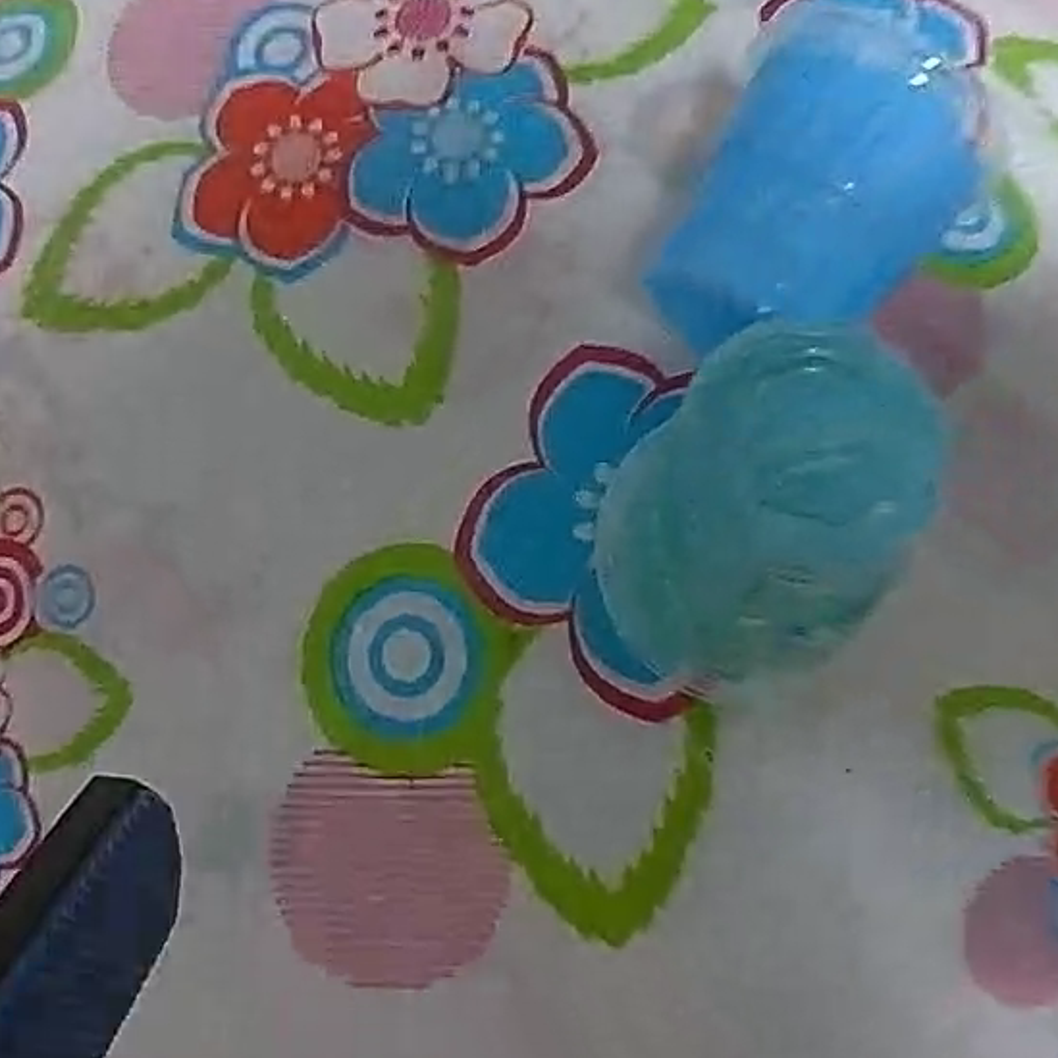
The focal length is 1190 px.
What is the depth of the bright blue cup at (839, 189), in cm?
29.6
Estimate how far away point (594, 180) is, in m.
0.338
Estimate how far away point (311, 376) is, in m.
0.308
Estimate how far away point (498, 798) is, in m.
0.271
